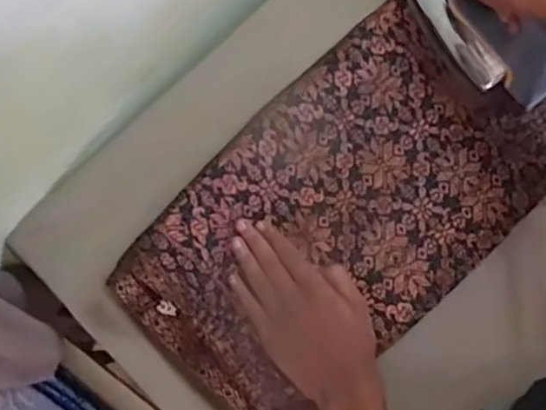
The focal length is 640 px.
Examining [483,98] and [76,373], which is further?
[76,373]

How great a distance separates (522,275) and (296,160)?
24.0 centimetres

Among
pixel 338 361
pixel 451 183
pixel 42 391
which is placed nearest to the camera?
pixel 338 361

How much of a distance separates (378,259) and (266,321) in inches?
4.72

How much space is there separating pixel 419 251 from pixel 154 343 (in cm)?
26.1

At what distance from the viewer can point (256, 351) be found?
22.49 inches

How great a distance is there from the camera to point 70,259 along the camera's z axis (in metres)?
0.640

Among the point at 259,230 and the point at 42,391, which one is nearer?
the point at 259,230

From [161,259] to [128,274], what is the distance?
3.2 cm

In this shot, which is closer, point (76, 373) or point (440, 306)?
point (440, 306)

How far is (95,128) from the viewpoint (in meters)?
0.618

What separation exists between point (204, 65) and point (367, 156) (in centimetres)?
21.7

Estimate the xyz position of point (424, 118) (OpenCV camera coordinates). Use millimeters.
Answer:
(149, -85, 624)

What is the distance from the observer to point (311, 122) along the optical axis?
62.5cm

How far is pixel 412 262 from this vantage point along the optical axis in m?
0.589

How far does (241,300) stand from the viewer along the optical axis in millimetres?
590

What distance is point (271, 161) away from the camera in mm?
619

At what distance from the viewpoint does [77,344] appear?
73.8 cm

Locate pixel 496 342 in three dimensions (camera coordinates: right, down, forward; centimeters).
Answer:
(19.9, 12.3, 55.2)

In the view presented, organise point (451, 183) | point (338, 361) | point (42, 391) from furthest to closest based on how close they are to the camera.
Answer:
point (42, 391) > point (451, 183) > point (338, 361)

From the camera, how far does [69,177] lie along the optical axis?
0.648m

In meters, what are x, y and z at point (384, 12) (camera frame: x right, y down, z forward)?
(0.113, -0.195, 0.649)

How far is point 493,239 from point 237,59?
34.1 cm
